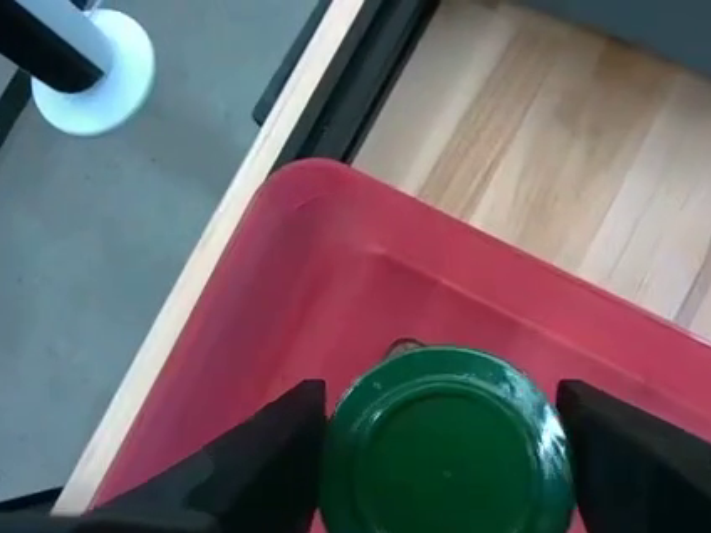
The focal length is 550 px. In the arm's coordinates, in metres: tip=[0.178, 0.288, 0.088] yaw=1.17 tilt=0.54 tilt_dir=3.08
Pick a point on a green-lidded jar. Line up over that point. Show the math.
Green-lidded jar: pixel (443, 470)
Where the gripper would land: (444, 401)
Error right in the image: about 0.002 m
Error up in the image: about -0.011 m
Image right, in the arm's axes = (cos(yaw), sin(yaw)) = (cos(1.17), sin(1.17)) = (0.390, 0.921)
Image up, in the arm's axes = (-sin(yaw), cos(yaw)) = (-0.921, 0.390)
Move = error right * image right + error up * image up = 0.002 * (0.390, 0.921) + (-0.011) * (-0.921, 0.390) = (0.011, -0.002) m
New position = tip + move = (0.178, 0.288) + (0.011, -0.002) = (0.189, 0.286) m
Distance to move = sqrt(0.011^2 + (-0.002)^2) = 0.011 m
Lined up before moving (within 0.02 m)? 0.011 < 0.02, so yes
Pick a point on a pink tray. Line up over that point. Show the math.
Pink tray: pixel (406, 287)
Where the gripper would land: (444, 401)
Error right in the image: about -0.023 m
Error up in the image: about 0.042 m
Image right, in the arm's axes = (cos(yaw), sin(yaw)) = (cos(1.17), sin(1.17)) = (0.390, 0.921)
Image up, in the arm's axes = (-sin(yaw), cos(yaw)) = (-0.921, 0.390)
Move = error right * image right + error up * image up = -0.023 * (0.390, 0.921) + 0.042 * (-0.921, 0.390) = (-0.048, -0.005) m
New position = tip + move = (0.178, 0.288) + (-0.048, -0.005) = (0.130, 0.283) m
Distance to move = sqrt((-0.048)^2 + (-0.005)^2) = 0.048 m
Lined up before moving (within 0.02 m)? 0.048 >= 0.02, so no
